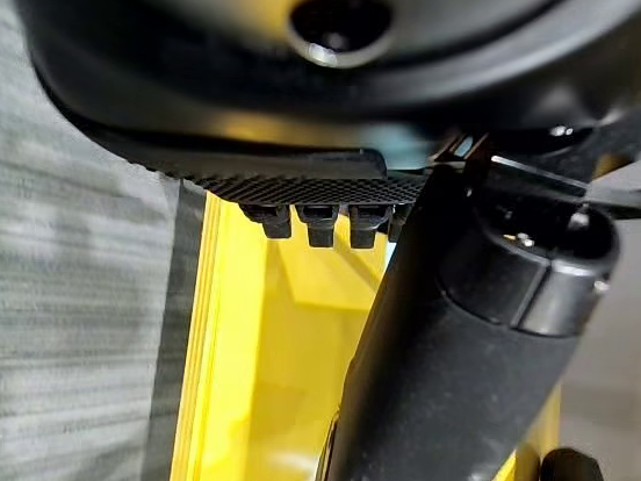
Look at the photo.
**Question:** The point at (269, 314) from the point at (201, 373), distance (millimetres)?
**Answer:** 129 millimetres

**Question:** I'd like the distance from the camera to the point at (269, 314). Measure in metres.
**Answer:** 0.563 metres

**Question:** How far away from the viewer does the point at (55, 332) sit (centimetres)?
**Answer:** 55.4 centimetres

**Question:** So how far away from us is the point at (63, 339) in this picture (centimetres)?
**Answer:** 56.1 centimetres

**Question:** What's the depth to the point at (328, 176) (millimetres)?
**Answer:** 73 millimetres

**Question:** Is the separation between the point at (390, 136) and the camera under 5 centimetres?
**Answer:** no

